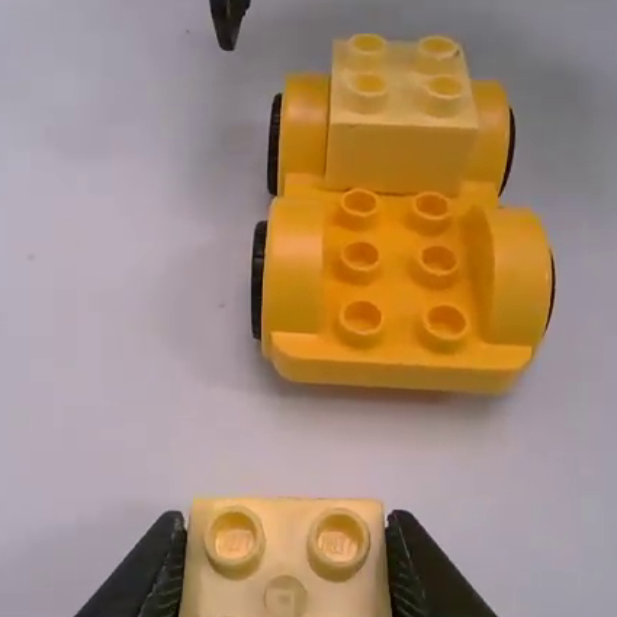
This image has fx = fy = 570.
How far across, left or right, is the pale yellow block near (401, 118) from the jaws?
Right 1.1 inches
How much does the wrist need to advance for the fingertips to be even with the pale yellow block near (401, 118)?
Approximately 2.4 inches
In the wrist cam, what up/down offset separates the end effector's pointing axis from the pale yellow block near (401, 118)?
Up 2.4 inches
